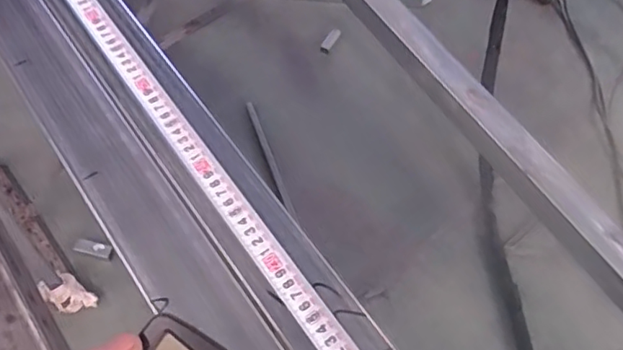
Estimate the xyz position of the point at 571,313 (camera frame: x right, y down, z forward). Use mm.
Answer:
(590, 314, 1291)

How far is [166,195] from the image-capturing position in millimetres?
445

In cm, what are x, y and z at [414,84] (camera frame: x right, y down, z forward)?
(28.8, -25.1, 157.9)

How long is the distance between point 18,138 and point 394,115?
104.5 centimetres

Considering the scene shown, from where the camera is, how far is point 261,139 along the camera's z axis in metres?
1.50

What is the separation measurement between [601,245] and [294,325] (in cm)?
35.8

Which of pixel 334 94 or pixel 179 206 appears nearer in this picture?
pixel 179 206

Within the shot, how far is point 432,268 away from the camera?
1350 mm

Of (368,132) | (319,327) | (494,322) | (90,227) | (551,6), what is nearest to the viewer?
(319,327)

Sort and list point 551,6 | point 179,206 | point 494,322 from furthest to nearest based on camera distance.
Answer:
point 551,6 > point 494,322 > point 179,206

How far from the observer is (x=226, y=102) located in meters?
1.49

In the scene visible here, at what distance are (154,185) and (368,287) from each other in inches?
37.46

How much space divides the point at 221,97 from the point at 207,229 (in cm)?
109.4

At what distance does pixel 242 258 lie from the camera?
417 millimetres

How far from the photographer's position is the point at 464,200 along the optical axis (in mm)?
1430

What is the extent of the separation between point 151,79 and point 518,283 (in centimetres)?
108.5

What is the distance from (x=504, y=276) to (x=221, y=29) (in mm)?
993

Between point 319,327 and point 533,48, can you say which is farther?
point 533,48

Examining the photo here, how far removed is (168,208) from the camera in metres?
0.44

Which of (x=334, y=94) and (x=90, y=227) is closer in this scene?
(x=90, y=227)

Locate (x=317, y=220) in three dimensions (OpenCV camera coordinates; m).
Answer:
(0.015, 0.114, 1.422)

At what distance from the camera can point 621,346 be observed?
4.129ft

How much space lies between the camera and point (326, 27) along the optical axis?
1666 mm
